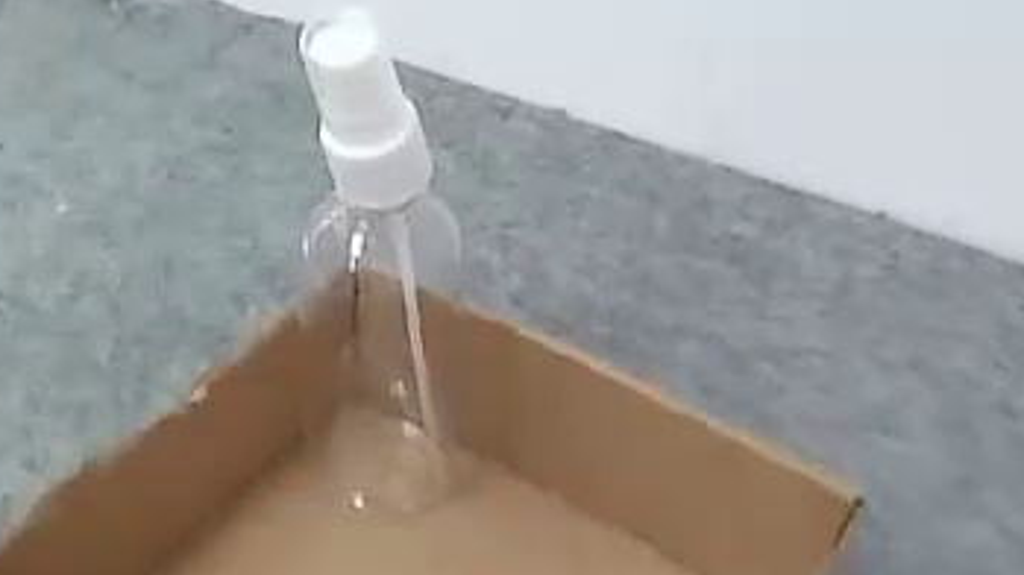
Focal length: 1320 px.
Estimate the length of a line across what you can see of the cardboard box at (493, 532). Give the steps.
Real size ≈ 19.5 cm
Edge pixels: (35, 510), (838, 549)
Size in pixels = √((838 - 35)² + (549 - 510)²) = 804 px
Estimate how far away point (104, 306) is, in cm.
43.8
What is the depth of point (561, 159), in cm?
50.1
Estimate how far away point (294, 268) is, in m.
0.454
